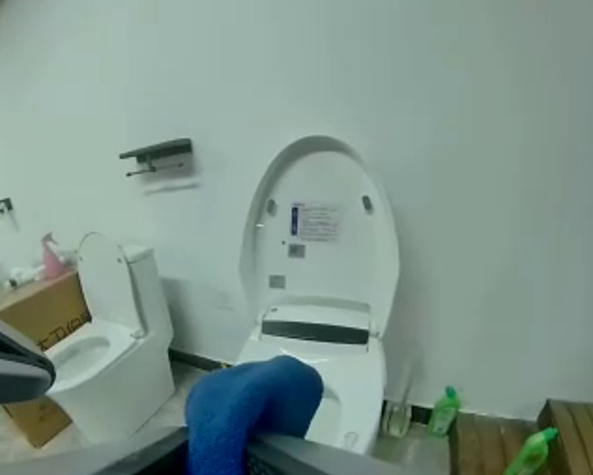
**Question:** How far does the spot at pixel (154,124) lie from the point of view of this shot? [cm] Return JSON.
**Answer:** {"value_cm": 102.0}

**Question:** How far does the blue cloth at pixel (229,472) lie from the point of view of this shot? [cm] Return JSON.
**Answer:** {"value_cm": 6.7}

**Question:** How far does the spot at pixel (60,434) lie from the point of view of this shot? [cm] Return JSON.
**Answer:** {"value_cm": 77.3}

**Question:** How far does the spot at pixel (165,171) lie from the point of view of this shot? [cm] Return JSON.
**Answer:** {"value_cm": 106.2}

**Question:** How far does the spot at pixel (176,232) lie from the point of view of this shot? [cm] Return JSON.
**Answer:** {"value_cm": 112.1}

